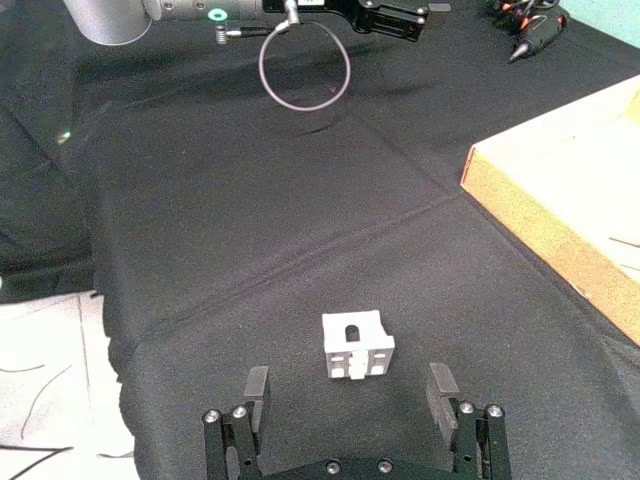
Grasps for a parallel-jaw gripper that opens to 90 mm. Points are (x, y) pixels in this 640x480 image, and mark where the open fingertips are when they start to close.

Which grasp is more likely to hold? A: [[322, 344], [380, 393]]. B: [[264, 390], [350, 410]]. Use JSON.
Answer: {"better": "A", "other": "slips"}

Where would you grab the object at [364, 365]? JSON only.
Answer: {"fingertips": [[340, 324], [376, 416]]}

